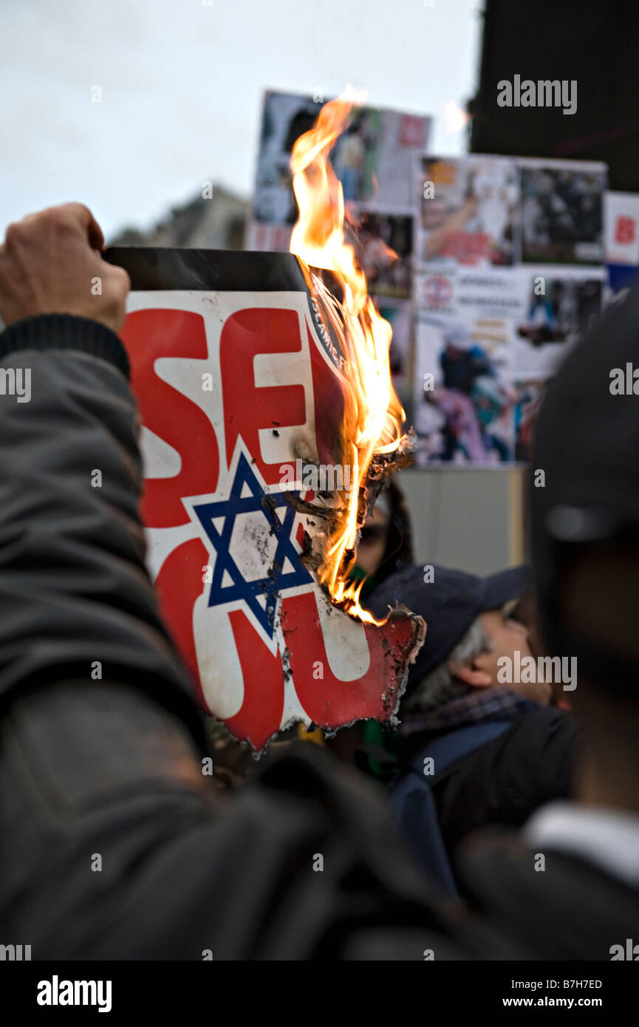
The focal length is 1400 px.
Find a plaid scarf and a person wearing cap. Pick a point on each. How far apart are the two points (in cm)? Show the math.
Plaid scarf: pixel (470, 711), depth ≈ 225.3 cm
Person wearing cap: pixel (470, 714), depth ≈ 225.2 cm
Difference in the image plane ≈ 0.5 cm
Depth difference = 225.3 − 225.2 = 0.1 cm
Distance = √(difference in the image plane² + depth difference²) = √(0.5² + 0.1²) = 0.5 cm
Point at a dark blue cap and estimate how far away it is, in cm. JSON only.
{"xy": [447, 606], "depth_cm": 229.3}
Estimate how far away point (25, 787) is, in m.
1.14
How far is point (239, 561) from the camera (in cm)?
182.5
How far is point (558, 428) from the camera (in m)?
1.18
